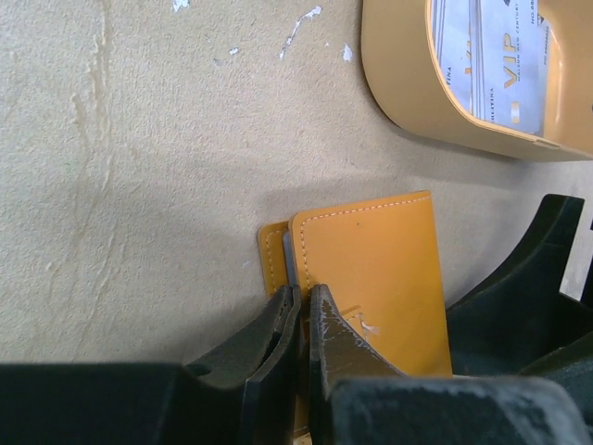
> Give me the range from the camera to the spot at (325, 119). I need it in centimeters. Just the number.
16.7
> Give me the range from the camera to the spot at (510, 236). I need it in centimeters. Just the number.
24.7
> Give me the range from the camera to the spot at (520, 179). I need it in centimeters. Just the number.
24.9
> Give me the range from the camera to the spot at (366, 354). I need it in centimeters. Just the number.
8.0
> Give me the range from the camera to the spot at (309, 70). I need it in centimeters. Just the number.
16.1
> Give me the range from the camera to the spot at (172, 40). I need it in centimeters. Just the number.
13.3
